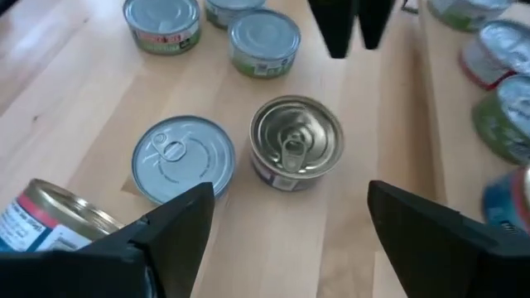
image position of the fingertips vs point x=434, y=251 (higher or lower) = higher
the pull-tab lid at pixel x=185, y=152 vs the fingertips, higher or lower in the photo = higher
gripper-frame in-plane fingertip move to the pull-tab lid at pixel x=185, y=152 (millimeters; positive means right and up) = -79, -30
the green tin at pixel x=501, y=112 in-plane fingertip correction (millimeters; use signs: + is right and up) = 202, 1
